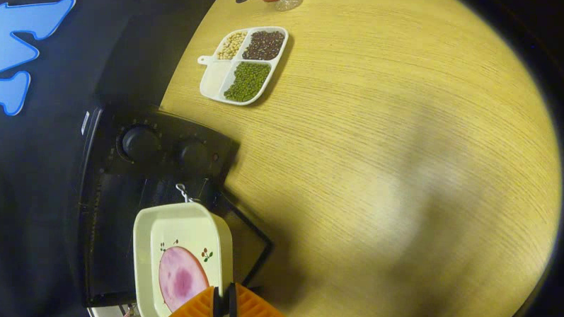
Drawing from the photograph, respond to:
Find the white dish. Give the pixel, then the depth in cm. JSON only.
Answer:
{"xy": [193, 228], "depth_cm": 16.4}

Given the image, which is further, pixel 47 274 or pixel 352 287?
pixel 47 274

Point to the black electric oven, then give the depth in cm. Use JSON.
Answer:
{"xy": [134, 198], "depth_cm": 21.9}

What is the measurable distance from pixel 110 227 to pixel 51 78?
0.399 m

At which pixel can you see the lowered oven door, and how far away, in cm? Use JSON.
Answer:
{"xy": [247, 239], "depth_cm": 28.0}

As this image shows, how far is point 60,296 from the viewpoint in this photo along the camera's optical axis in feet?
0.919

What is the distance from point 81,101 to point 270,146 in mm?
423

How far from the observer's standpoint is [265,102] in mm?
303

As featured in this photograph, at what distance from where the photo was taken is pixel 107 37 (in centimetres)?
31.6

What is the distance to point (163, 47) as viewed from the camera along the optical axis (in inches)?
17.00

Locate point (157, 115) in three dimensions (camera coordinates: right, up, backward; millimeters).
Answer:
(-127, 57, -210)

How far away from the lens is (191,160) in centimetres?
24.8

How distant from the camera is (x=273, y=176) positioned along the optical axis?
0.279 m

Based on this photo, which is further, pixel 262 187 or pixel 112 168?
pixel 262 187

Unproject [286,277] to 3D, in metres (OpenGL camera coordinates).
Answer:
(0.013, -0.160, -0.239)

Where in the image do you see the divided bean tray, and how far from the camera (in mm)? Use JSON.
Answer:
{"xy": [245, 64], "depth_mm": 314}

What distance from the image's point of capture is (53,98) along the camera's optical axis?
27.4cm

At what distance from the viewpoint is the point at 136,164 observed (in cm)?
20.2

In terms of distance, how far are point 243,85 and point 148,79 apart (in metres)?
0.296

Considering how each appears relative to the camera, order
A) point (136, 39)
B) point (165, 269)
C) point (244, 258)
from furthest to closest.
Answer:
1. point (136, 39)
2. point (244, 258)
3. point (165, 269)

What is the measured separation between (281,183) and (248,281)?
0.160m
